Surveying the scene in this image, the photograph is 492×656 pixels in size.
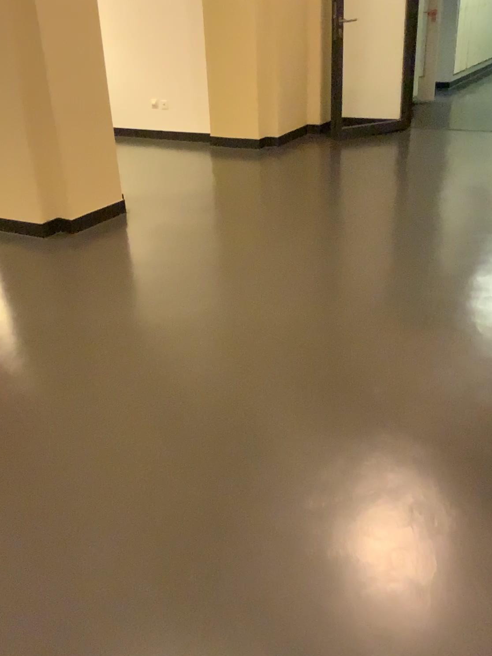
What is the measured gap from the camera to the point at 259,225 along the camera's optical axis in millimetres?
4610

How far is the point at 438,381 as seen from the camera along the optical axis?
2.73 metres

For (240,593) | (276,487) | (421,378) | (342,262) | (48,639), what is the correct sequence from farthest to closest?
(342,262) > (421,378) > (276,487) > (240,593) > (48,639)

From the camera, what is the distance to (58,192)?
14.9 feet

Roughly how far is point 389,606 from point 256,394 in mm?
1114

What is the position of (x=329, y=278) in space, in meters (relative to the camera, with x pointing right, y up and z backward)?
(0.45, 0.26, -3.74)

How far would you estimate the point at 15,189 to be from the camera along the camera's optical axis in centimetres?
458

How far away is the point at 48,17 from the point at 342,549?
3.60 metres

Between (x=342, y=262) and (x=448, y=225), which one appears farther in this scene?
(x=448, y=225)

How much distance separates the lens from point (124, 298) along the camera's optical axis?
3621 millimetres

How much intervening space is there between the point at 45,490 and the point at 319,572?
0.94 m

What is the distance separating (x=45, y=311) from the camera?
138 inches

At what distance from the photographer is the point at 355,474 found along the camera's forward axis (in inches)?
87.8

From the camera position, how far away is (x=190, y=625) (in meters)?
1.70

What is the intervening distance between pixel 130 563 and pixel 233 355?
1.26 meters

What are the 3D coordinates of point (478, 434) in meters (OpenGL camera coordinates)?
(0.80, -0.37, -2.39)

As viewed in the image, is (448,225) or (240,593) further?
(448,225)

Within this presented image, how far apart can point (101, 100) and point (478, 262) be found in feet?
8.67

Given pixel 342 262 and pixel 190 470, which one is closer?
pixel 190 470

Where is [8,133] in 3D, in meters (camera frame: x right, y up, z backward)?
(-1.50, 1.23, -4.42)

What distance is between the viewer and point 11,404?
2723 mm

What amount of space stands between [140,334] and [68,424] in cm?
75

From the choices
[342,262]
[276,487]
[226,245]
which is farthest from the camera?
[226,245]
